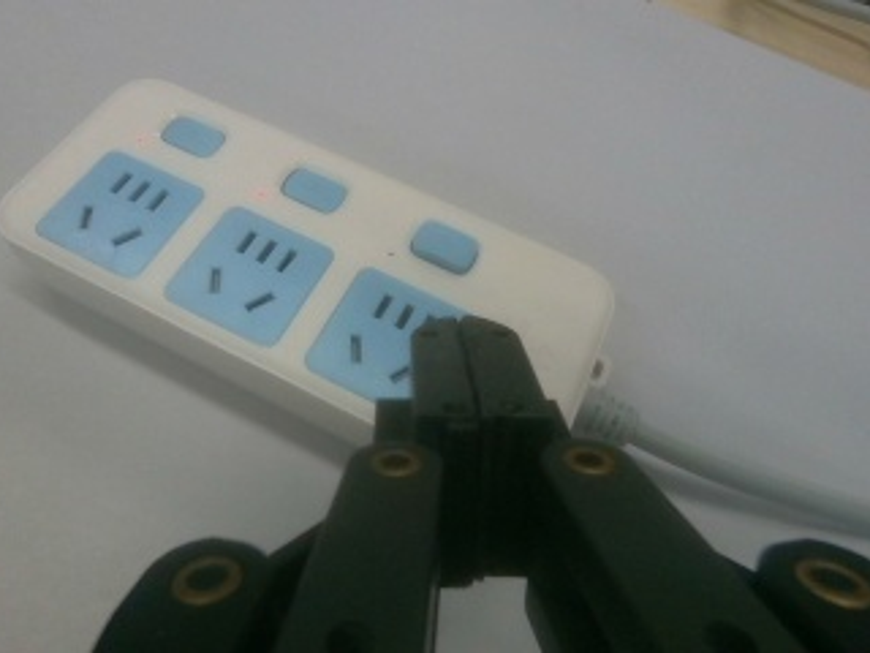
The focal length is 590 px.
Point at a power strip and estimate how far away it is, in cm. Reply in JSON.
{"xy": [270, 257], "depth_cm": 16.1}
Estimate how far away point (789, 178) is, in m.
0.23
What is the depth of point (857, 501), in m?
0.17
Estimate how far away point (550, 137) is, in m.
0.23
